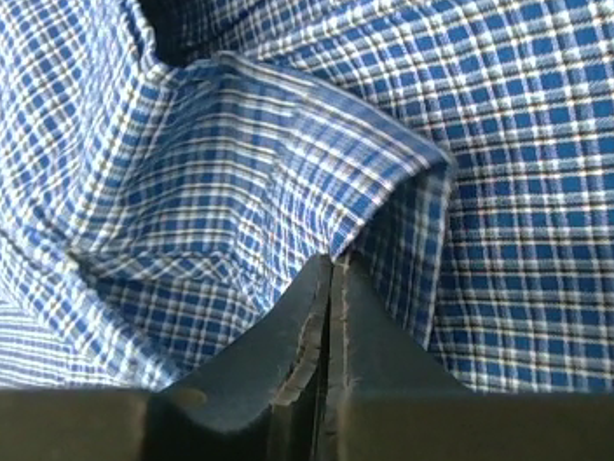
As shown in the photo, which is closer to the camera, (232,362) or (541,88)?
(232,362)

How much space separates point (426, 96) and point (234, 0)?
0.259 ft

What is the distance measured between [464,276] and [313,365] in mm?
88

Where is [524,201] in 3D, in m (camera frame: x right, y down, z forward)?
(0.050, -0.007, 0.156)

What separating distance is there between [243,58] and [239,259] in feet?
0.207

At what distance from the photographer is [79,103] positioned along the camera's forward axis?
252 mm

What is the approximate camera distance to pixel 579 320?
150 mm

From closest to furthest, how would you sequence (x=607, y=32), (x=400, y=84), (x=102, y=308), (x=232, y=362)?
(x=232, y=362) < (x=607, y=32) < (x=400, y=84) < (x=102, y=308)

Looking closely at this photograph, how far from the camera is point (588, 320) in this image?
0.149 metres

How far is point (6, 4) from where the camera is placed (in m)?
0.279

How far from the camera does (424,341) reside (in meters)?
0.175

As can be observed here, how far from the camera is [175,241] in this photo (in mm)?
232

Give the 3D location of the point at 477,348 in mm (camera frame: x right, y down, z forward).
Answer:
(43, 30, 174)

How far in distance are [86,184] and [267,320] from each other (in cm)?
14.0

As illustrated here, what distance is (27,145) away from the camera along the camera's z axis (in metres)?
0.263

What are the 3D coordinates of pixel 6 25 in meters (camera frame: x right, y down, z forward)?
(-0.120, -0.082, 0.279)

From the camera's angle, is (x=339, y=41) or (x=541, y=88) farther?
(x=339, y=41)

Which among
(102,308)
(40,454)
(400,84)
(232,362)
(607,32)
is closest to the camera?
(40,454)

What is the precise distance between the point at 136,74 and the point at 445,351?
0.116 m

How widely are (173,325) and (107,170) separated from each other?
0.182 ft

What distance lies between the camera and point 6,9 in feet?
0.915

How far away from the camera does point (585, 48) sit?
0.140 m
